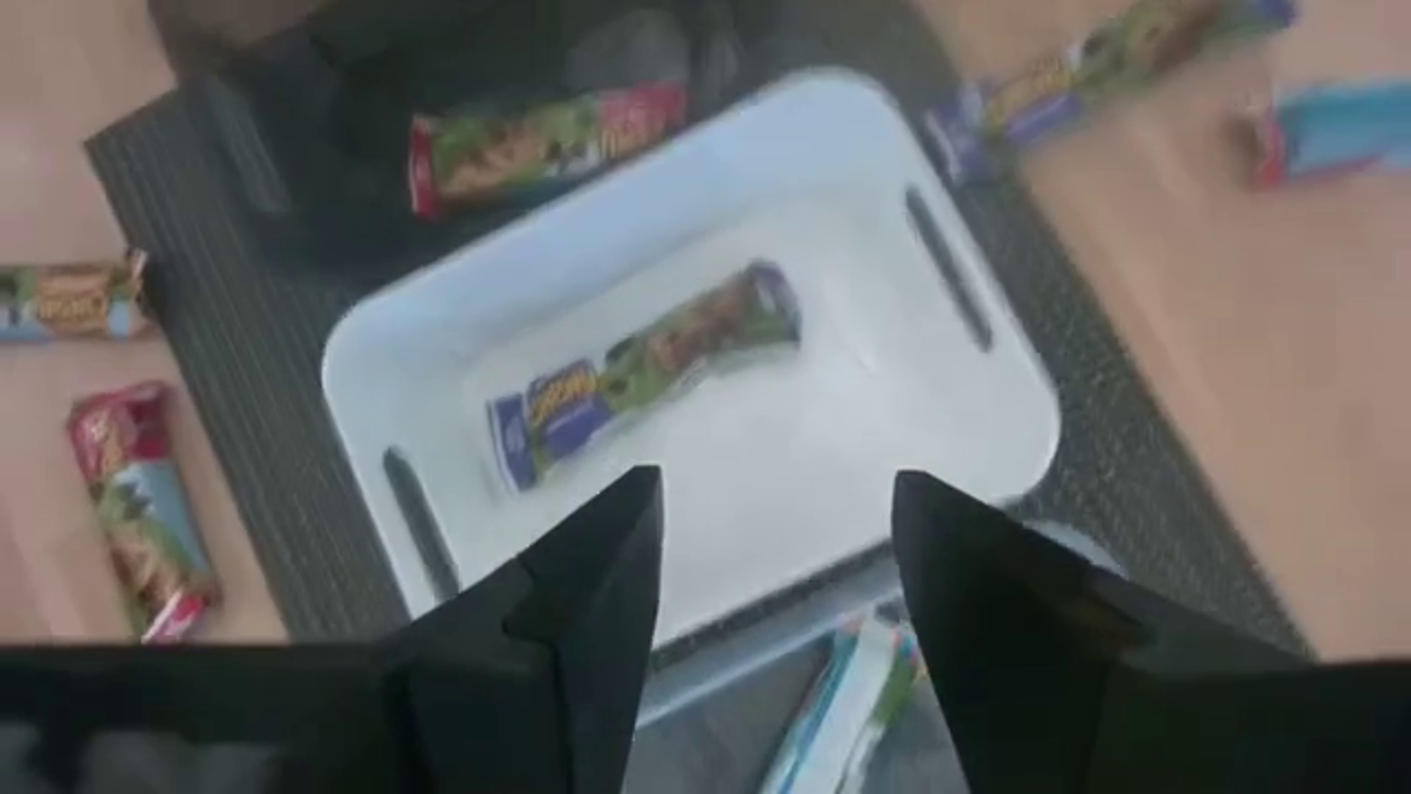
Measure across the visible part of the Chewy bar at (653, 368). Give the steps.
Real size: about 13.2 cm
Opposite edges: (497, 451), (792, 296)
Apparent size = sqrt((792 - 497)^2 + (451 - 296)^2) = 333 px
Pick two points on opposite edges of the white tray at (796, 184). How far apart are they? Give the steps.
Real size: about 20.0 cm
Opposite edges: (385, 546), (977, 250)
Apparent size = sqrt((977 - 385)^2 + (546 - 250)^2) = 662 px
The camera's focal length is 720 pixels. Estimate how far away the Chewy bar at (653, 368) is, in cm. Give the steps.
Depth = focal length * real size / apparent size = 720 * 13.2 / 333 = 28.5 cm
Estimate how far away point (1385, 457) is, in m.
0.263
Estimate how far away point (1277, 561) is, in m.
0.264
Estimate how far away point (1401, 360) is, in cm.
26.5
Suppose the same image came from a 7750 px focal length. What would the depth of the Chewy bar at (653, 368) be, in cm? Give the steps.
Depth = focal length * real size / apparent size = 7750 * 13.2 / 333 = 307.2 cm
